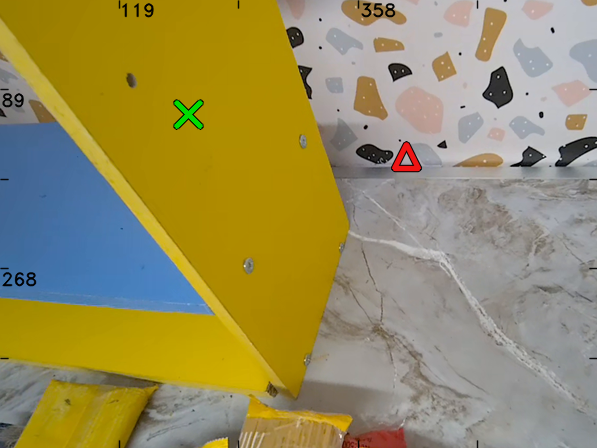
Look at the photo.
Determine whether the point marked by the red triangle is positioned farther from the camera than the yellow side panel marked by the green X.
yes
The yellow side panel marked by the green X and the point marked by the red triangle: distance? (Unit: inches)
14.2 in
